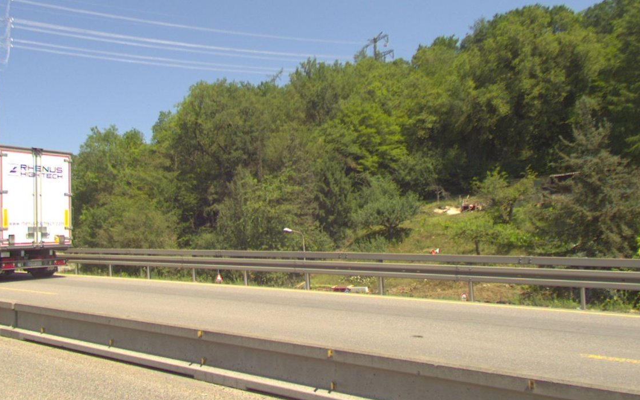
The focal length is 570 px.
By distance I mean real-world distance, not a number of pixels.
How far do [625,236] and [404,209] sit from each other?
30.1m

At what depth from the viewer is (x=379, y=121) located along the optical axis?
7284 cm

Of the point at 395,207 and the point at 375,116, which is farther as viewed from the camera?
the point at 375,116

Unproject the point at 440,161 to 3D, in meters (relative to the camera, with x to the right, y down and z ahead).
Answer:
(14.22, -4.42, 72.40)

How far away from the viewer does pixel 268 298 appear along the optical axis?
12.2 m

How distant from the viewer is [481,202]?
217 ft

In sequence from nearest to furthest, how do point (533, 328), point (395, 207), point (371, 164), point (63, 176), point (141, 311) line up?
point (533, 328)
point (141, 311)
point (63, 176)
point (395, 207)
point (371, 164)

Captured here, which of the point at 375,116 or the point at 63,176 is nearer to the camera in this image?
the point at 63,176

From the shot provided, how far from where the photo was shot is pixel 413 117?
7805 centimetres

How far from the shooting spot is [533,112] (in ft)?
217

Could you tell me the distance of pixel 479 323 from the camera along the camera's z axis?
30.2 feet

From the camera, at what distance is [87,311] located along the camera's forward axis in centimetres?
1001

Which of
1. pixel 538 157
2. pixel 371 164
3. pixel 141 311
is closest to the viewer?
pixel 141 311

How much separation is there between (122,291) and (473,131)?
65301mm

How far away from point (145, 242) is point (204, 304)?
168 feet

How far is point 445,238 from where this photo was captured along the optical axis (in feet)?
176

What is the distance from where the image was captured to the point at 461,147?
73.8m

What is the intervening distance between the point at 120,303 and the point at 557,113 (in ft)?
218

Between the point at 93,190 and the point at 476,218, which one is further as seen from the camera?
the point at 476,218

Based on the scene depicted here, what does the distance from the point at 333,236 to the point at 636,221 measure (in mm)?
34515

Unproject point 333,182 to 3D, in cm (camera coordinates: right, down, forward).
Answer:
(137, -181, 6314)

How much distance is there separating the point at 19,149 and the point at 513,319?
13.0 metres

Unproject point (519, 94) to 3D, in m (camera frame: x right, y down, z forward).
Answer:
(22.64, -11.80, 71.13)
